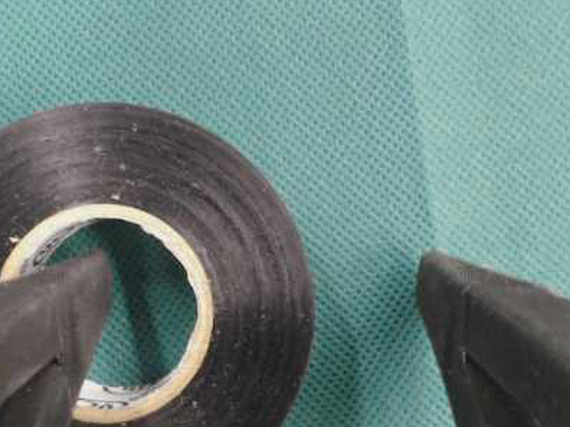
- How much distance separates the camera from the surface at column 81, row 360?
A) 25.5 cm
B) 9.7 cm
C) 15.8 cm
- C
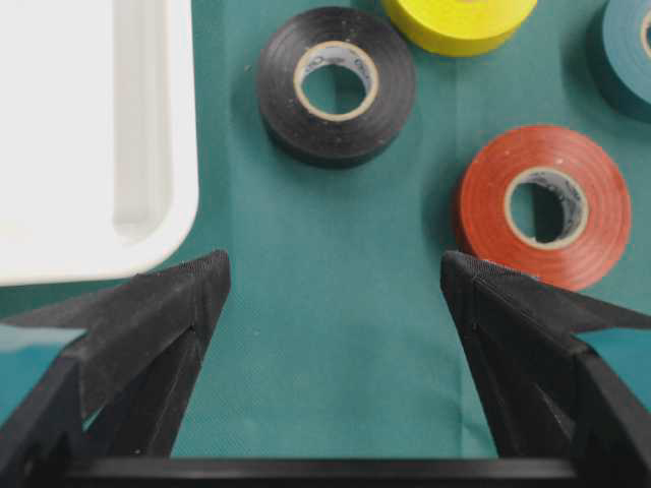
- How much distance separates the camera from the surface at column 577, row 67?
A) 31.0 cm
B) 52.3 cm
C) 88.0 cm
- A
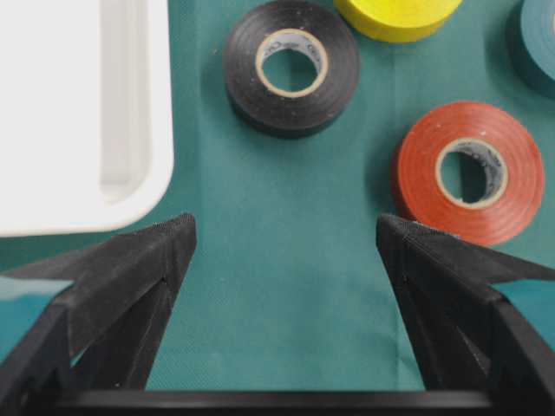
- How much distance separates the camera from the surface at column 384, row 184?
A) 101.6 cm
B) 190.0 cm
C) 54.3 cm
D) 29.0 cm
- D
